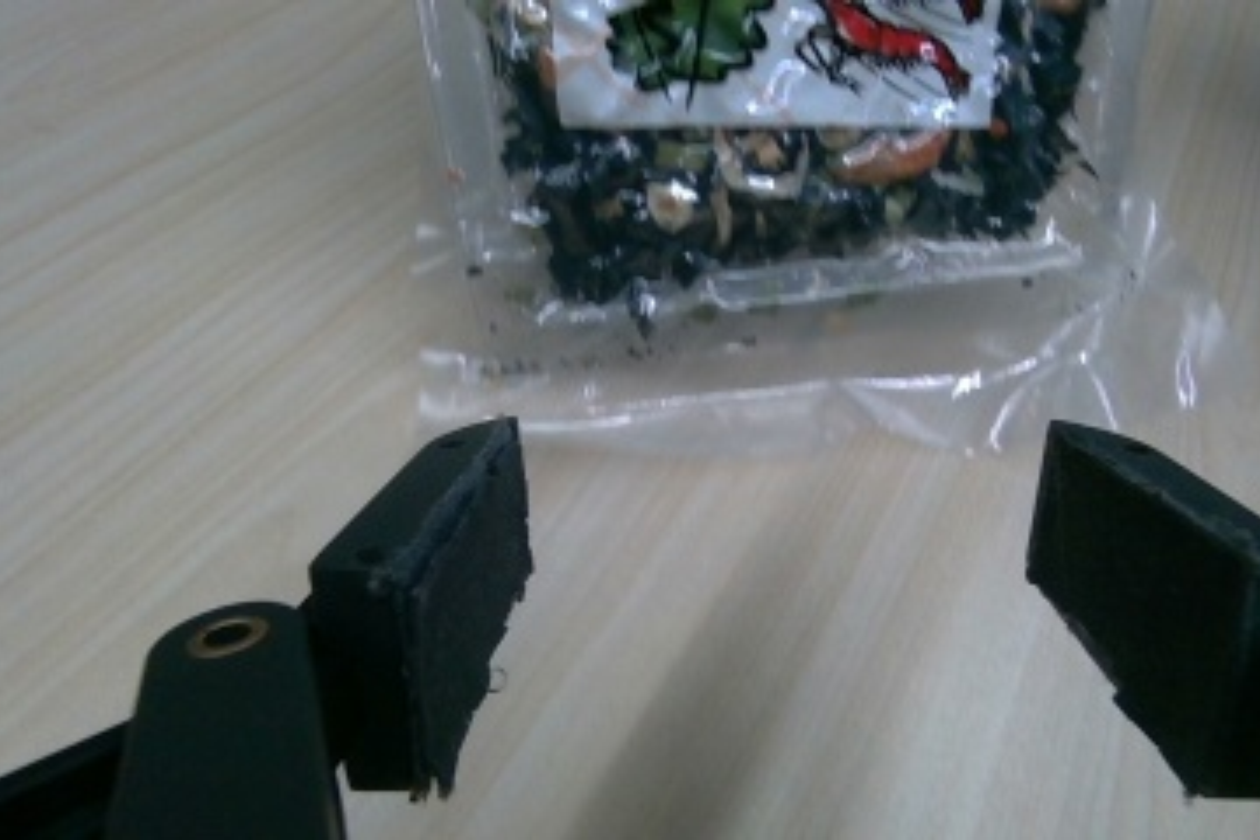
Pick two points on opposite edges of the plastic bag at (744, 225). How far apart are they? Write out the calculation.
Real size ~ 22.9 cm
Edge pixels: (425, 225), (1156, 225)
Size in pixels = 1156 - 425 = 731 px
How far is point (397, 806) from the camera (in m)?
0.13
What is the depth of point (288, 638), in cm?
6.3
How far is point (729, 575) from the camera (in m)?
0.17
